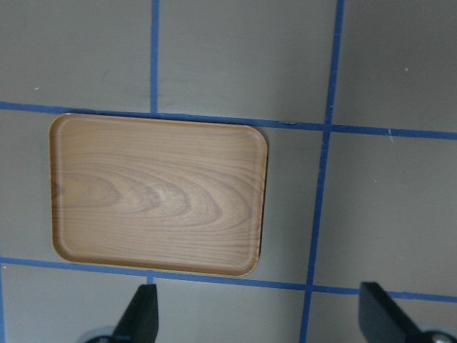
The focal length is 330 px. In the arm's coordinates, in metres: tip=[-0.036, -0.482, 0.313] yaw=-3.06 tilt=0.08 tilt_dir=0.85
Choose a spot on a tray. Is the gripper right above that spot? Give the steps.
Tray: pixel (151, 193)
Where the gripper would land: (251, 178)
Offset right in the image ≈ -0.145 m
Offset up in the image ≈ -0.023 m
Image right, in the arm's axes = (cos(yaw), sin(yaw)) = (cos(-3.06), sin(-3.06)) = (-0.997, -0.082)
Image up, in the arm's axes = (-sin(yaw), cos(yaw)) = (0.082, -0.997)
Move = offset right · image right + offset up · image up = -0.145 · (-0.997, -0.082) + (-0.023) · (0.082, -0.997) = (0.143, 0.035) m
New position = tip + move = (-0.036, -0.482) + (0.143, 0.035) = (0.107, -0.447) m
Distance to move = √(0.143² + 0.035²) = 0.147 m
Lined up (within 0.02 m)? 0.147 ≥ 0.02, so no
